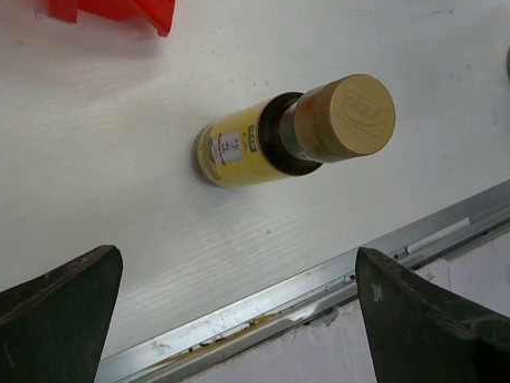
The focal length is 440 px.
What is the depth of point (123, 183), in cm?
26.4
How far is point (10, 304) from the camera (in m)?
0.093
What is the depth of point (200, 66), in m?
0.281
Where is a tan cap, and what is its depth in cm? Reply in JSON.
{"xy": [344, 117], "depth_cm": 14.5}
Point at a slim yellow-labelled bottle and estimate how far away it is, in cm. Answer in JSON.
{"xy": [285, 136], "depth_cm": 17.4}
